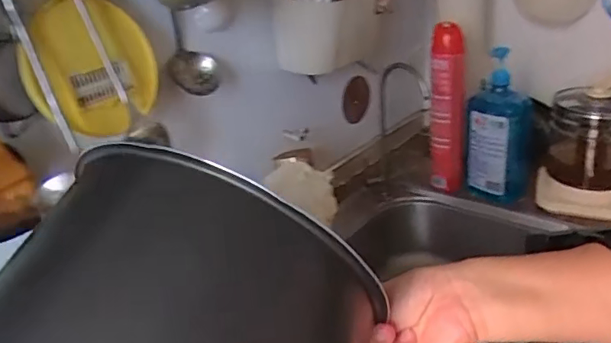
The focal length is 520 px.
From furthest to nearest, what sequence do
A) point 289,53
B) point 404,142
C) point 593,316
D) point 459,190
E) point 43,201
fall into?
point 404,142 → point 459,190 → point 289,53 → point 43,201 → point 593,316

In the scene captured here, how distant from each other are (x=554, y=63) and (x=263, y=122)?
0.624 m

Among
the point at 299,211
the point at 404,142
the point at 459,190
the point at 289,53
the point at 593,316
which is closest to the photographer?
the point at 299,211

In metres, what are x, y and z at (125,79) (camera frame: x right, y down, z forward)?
(-0.218, -0.112, 0.645)

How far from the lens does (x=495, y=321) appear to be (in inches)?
13.24

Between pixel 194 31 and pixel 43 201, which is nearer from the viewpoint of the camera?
pixel 43 201

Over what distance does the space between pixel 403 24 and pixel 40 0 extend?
2.359ft

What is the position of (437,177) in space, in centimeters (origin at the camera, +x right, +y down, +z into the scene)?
(26.6, 1.3, 103.7)

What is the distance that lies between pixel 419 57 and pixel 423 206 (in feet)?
1.034

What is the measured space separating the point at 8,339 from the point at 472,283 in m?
0.269

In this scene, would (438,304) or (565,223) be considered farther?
(565,223)

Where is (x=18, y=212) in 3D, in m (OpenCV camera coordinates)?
(-0.308, 0.044, 0.580)

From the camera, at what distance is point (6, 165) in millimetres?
567

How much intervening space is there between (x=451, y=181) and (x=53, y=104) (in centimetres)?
74.5

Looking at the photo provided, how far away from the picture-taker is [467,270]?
354mm

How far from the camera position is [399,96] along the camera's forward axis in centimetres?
124.9

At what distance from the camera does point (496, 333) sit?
338mm

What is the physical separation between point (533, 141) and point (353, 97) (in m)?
0.379

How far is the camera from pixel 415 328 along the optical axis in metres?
0.356

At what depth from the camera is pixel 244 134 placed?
886 mm

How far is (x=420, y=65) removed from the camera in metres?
1.086

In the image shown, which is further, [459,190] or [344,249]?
[459,190]

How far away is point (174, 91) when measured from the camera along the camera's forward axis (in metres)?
0.737
